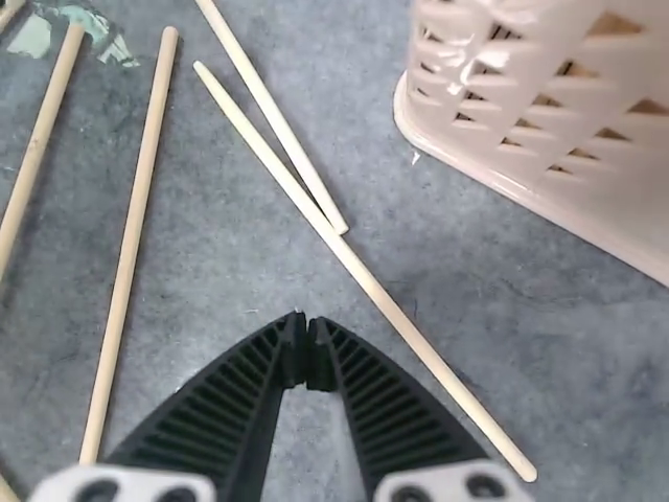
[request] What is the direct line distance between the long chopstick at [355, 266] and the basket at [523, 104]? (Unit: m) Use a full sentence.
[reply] As the crow flies, the long chopstick at [355, 266] to the basket at [523, 104] is 0.081 meters.
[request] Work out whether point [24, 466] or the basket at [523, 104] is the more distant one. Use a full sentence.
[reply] Comparing point [24, 466] with the basket at [523, 104], the object at greater depth is point [24, 466].
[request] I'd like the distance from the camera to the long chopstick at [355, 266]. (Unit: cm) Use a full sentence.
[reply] The long chopstick at [355, 266] has a depth from the camera of 17.1 centimeters.
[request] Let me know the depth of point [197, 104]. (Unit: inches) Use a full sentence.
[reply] Relative to the camera, point [197, 104] sits at a depth of 7.4 inches.
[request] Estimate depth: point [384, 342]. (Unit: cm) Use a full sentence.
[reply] The camera sees point [384, 342] at a depth of 17.3 centimeters.
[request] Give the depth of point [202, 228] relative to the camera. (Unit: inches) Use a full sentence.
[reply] The estimated depth of point [202, 228] from the camera is 7.2 inches.
